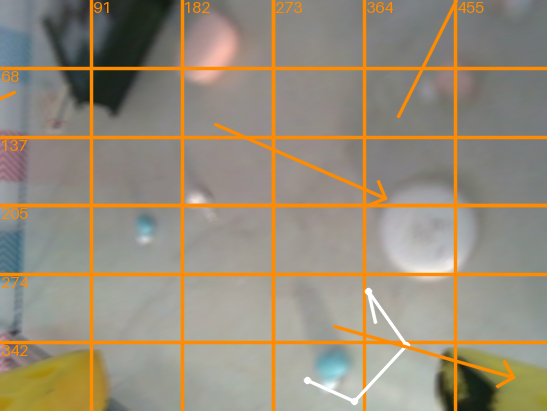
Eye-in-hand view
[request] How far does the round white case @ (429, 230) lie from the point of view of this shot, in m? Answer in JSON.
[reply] {"result_m": 0.21}
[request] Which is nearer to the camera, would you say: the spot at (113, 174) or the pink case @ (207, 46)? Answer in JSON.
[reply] {"result": "pink case @ (207, 46)"}
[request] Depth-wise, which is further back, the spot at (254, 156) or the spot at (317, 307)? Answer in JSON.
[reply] {"result": "spot at (254, 156)"}
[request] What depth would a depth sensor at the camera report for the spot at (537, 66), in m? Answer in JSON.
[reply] {"result_m": 0.20}
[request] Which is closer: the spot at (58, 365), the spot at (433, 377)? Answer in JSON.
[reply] {"result": "spot at (58, 365)"}
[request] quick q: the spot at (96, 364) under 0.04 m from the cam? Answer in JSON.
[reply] {"result": false}
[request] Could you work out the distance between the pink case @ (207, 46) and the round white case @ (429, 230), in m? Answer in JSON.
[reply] {"result_m": 0.22}
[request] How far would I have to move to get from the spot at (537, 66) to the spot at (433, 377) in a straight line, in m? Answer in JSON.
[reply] {"result_m": 0.17}
